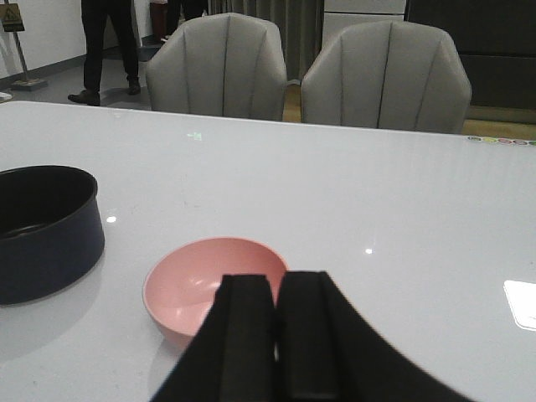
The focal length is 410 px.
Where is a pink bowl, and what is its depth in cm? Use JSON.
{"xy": [181, 286], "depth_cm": 40.6}
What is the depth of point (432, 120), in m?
1.163
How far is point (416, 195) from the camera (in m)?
0.630
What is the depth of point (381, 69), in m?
1.236
